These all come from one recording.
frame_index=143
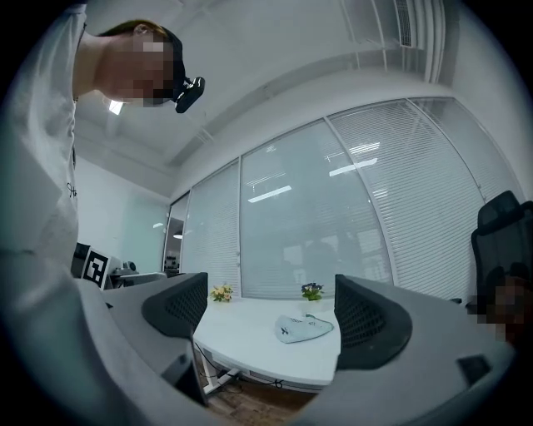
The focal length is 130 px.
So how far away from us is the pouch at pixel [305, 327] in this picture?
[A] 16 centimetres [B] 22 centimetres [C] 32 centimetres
[C]
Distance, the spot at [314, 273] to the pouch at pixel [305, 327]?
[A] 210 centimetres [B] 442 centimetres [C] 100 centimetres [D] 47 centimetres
[D]
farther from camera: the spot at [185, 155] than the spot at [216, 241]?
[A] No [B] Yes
[B]
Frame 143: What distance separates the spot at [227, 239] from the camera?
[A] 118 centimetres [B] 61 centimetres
[A]
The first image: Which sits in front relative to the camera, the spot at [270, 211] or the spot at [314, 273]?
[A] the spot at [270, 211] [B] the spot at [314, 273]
[B]
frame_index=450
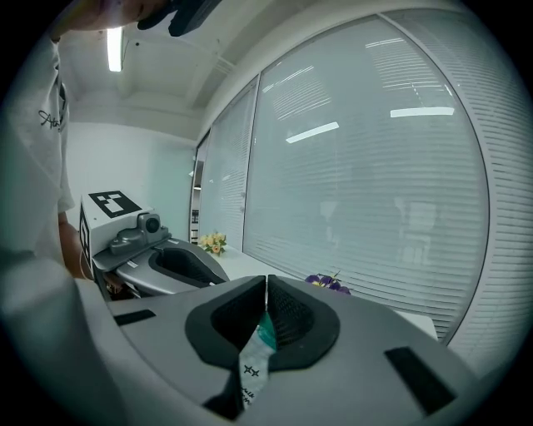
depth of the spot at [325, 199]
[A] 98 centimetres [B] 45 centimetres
[B]
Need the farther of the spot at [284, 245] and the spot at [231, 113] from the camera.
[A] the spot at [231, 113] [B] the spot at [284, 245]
[A]
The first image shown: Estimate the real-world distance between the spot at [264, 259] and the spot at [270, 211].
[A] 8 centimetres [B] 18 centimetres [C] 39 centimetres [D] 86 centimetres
[C]
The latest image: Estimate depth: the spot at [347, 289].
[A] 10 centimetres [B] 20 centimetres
[B]
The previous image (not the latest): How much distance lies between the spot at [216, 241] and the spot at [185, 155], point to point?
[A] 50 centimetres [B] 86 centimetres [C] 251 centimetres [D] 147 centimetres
[C]
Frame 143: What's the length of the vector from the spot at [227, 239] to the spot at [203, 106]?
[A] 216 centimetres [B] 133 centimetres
[A]
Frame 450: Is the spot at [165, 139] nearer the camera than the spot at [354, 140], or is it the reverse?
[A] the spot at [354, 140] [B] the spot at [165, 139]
[A]
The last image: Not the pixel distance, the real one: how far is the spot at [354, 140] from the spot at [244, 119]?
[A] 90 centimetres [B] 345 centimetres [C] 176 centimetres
[A]
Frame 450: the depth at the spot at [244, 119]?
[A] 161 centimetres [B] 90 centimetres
[B]
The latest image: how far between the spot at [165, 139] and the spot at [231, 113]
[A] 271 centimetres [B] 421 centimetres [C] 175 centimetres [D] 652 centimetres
[C]
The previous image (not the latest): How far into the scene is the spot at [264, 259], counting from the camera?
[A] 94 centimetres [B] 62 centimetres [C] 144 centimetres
[A]
